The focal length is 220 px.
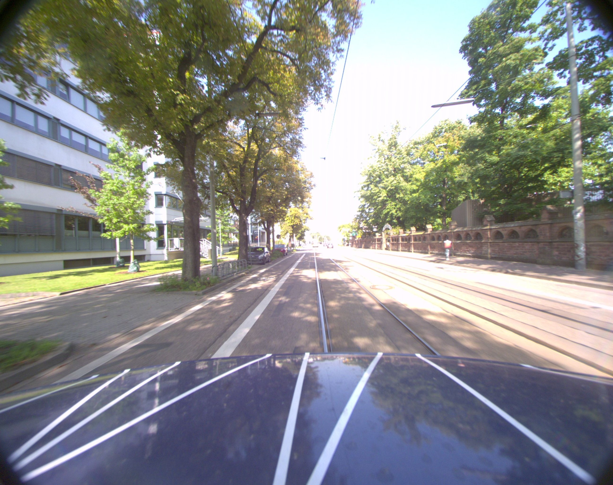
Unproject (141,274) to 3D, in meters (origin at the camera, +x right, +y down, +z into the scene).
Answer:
(-9.54, 1.67, 12.35)

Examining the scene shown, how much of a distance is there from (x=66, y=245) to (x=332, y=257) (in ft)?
69.3

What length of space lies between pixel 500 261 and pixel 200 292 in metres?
16.1

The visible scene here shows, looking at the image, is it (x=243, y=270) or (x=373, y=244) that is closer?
(x=243, y=270)

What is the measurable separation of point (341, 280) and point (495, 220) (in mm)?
11661

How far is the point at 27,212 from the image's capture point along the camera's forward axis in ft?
41.9

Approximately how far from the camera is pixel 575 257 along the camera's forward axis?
29.1 feet

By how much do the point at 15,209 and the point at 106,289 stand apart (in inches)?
212

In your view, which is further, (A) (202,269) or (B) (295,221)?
(B) (295,221)

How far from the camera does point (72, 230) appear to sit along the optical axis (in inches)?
726

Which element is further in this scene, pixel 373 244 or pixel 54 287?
pixel 373 244

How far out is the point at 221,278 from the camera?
1073 cm

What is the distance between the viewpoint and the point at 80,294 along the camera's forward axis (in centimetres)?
808

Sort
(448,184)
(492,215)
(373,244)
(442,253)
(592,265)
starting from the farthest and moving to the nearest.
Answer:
(373,244) → (448,184) → (442,253) → (492,215) → (592,265)

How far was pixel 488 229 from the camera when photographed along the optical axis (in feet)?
44.7

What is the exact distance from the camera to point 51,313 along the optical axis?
577cm

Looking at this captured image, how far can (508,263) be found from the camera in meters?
11.9

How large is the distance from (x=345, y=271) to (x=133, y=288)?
32.5 feet

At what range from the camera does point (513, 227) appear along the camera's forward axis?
12008mm

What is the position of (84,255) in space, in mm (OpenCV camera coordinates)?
(-16382, 744, 15774)

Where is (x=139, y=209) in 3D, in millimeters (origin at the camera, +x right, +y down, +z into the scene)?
(-9735, -2049, 12452)

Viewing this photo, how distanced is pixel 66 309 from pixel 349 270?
10.9 meters

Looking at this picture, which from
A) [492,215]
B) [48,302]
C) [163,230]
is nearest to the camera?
[48,302]
